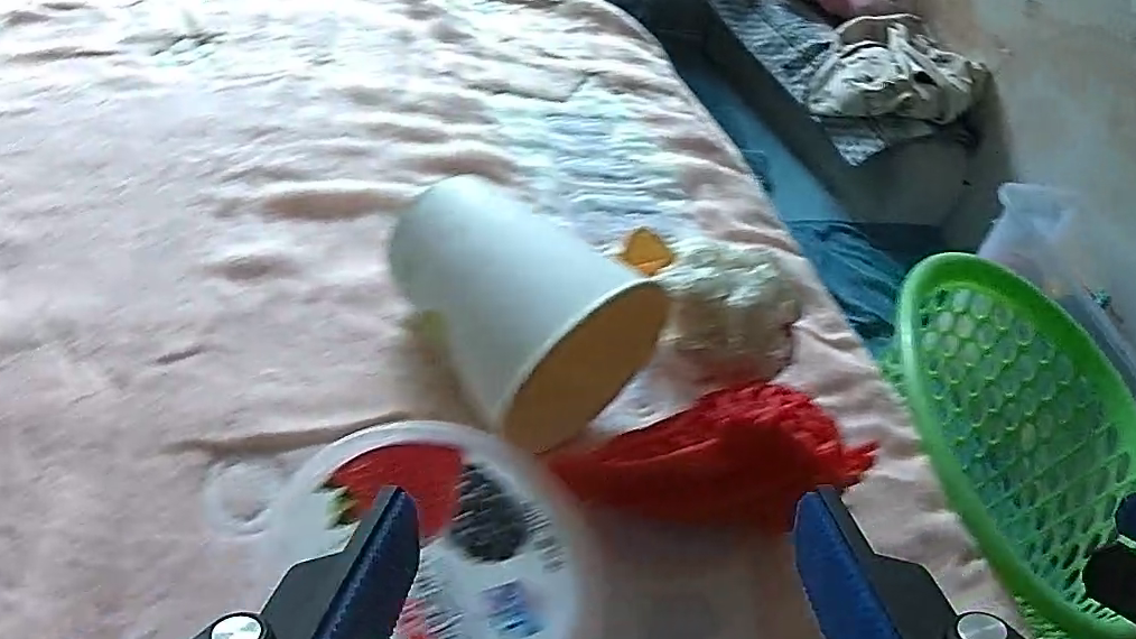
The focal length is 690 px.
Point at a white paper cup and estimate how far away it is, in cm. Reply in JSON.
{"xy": [545, 324], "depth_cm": 19.7}
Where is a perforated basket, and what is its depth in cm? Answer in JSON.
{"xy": [1036, 436], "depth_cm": 45.7}
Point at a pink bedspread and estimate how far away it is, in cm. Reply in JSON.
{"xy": [102, 274], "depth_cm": 22.0}
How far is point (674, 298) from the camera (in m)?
0.233
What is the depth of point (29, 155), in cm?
24.1
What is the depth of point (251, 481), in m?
0.193
